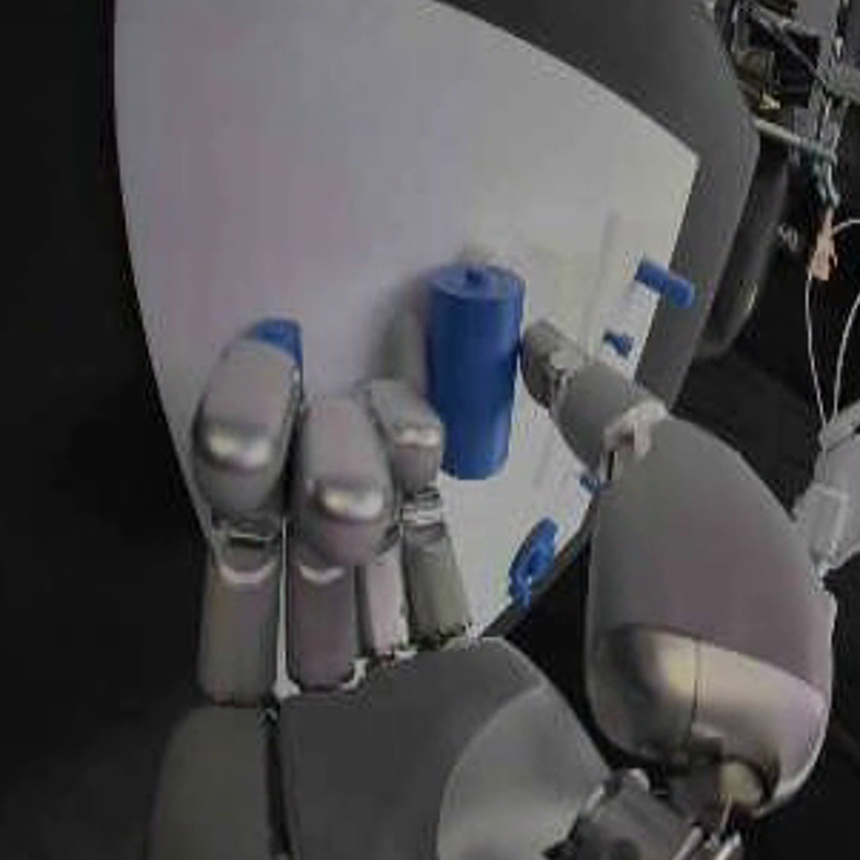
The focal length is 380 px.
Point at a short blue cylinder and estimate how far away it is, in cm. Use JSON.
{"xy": [472, 310], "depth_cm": 12.1}
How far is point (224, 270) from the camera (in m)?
0.082
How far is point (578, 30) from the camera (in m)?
0.126
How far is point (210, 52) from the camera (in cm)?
5.6
